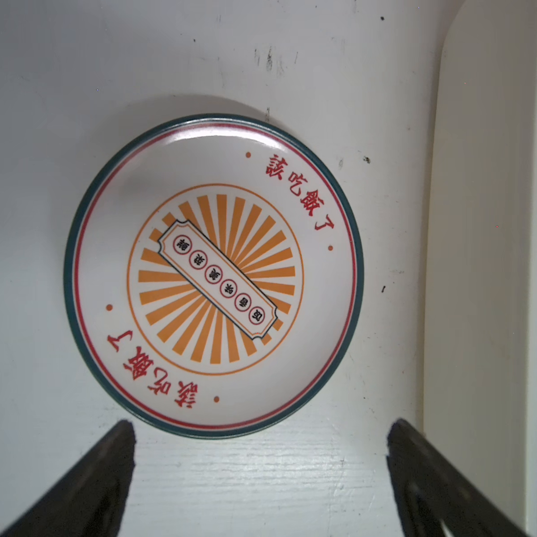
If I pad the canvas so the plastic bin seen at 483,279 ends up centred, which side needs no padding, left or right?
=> left
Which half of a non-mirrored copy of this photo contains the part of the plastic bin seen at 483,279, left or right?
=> right
